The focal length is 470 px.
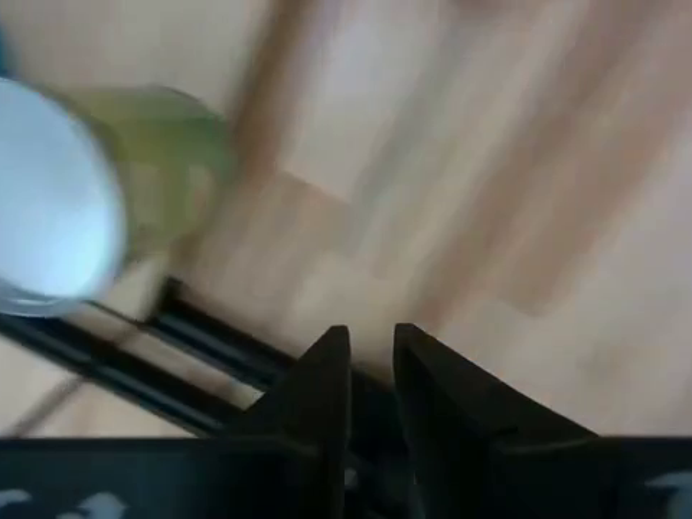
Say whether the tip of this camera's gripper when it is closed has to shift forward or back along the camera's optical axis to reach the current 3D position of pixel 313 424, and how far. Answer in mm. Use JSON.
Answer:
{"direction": "back", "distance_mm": 49}

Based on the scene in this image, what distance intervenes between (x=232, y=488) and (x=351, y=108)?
233 millimetres

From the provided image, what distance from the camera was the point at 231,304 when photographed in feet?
0.953

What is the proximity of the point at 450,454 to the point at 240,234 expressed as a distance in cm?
22.3

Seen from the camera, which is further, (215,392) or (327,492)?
(215,392)

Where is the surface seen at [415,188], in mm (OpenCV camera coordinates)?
(38, -39, 258)

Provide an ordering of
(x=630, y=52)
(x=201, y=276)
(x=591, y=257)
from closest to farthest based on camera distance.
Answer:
(x=630, y=52) < (x=591, y=257) < (x=201, y=276)

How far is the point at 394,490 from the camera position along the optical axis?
0.785 ft

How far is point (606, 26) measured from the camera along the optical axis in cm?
22.5

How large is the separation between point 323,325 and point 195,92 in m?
0.152

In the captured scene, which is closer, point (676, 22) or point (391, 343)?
point (676, 22)

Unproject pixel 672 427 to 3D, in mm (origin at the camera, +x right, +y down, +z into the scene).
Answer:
(200, 103, 291)

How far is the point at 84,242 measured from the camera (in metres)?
0.128

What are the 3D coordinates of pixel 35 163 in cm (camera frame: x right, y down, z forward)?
(-8.5, -2.6, 12.3)

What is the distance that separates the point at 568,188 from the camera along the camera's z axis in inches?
9.86

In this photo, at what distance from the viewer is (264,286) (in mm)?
284

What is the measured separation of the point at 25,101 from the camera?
11.7 cm

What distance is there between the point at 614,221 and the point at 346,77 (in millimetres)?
161

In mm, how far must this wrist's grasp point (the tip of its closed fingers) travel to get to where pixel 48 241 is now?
97

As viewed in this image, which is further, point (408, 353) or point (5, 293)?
point (5, 293)

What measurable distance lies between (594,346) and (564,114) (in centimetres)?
13.5

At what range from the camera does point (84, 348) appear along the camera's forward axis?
0.982 ft

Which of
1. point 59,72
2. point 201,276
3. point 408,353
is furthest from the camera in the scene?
point 201,276

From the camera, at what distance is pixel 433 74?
238 millimetres

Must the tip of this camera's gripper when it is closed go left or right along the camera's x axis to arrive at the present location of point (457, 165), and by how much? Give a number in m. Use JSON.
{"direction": "right", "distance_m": 0.054}

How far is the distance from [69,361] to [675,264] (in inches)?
14.48

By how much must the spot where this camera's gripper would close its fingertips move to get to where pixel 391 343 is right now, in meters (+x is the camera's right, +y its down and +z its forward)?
(0.022, 0.032, 0.180)
